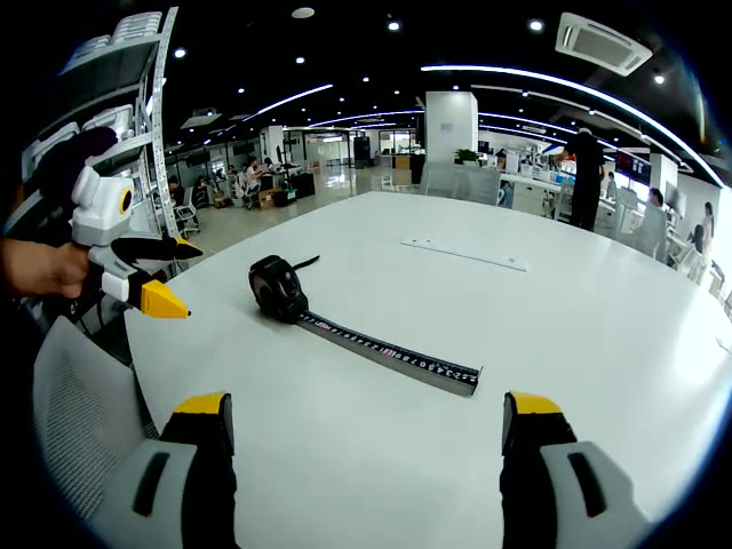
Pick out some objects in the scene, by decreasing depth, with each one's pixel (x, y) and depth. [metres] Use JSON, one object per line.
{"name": "grey mesh chair", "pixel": [251, 199], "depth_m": 4.671}
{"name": "cardboard box", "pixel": [267, 200], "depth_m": 4.507}
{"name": "grey mesh chair", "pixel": [187, 211], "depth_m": 3.323}
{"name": "green potted plant", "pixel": [462, 156], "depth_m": 3.317}
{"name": "grey mesh chair", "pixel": [563, 200], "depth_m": 2.185}
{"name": "grey mesh chair", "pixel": [438, 178], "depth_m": 1.173}
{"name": "grey mesh chair", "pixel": [475, 183], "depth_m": 1.062}
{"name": "white ruler", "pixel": [499, 260], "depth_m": 0.468}
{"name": "black tape measure", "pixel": [276, 286], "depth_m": 0.299}

